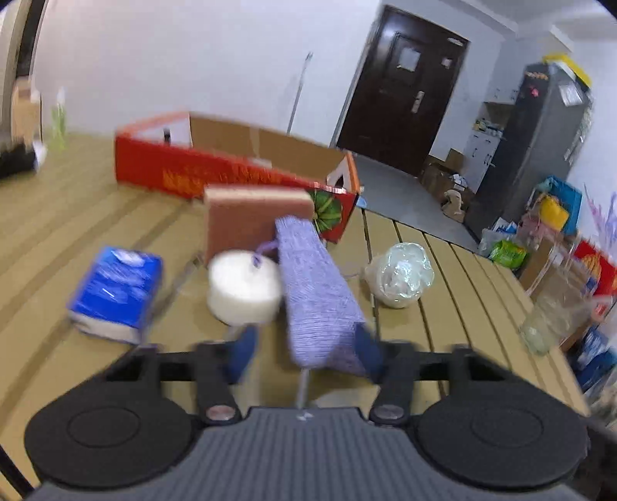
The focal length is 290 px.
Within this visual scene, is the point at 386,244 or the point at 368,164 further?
the point at 368,164

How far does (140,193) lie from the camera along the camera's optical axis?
0.323 meters

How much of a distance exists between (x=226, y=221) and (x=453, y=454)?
0.752ft

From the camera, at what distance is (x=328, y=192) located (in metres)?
0.313

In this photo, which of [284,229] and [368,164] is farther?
[368,164]

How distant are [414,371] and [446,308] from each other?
10.49 inches

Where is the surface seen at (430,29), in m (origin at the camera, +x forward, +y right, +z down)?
(2.486, 1.567, -2.892)

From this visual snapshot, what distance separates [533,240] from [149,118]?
9.049 ft

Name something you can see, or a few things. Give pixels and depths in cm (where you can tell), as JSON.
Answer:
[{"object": "blue tissue pack", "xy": [116, 293], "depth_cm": 16.3}, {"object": "crumpled clear plastic wad", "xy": [401, 274]}, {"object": "white roll", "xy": [245, 287], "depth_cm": 20.5}, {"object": "lilac knitted pouch", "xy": [320, 293], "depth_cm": 18.6}, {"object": "glass tumbler", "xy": [555, 308]}, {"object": "pink sponge-like block", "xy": [247, 220], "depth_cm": 24.3}]

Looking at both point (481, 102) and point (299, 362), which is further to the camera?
point (481, 102)

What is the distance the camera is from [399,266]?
10.03 inches

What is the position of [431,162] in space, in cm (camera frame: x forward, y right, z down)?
(337.7, 164.7, -126.5)

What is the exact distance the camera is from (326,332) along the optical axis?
6.49 inches

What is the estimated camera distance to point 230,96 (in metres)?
1.374

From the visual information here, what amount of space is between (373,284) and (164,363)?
22.0cm

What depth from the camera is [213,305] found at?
0.682ft

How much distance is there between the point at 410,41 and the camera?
2647 mm

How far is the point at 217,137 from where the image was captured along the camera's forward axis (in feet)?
1.648
